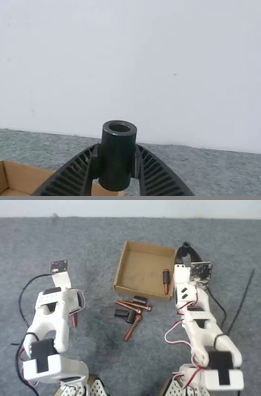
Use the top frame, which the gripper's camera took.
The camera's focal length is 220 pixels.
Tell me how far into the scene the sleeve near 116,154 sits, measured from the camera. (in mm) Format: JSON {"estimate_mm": 111}
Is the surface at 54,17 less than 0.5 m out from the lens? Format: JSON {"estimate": true}
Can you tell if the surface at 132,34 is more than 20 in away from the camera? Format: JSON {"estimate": false}
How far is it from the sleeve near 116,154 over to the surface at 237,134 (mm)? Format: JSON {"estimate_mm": 325}
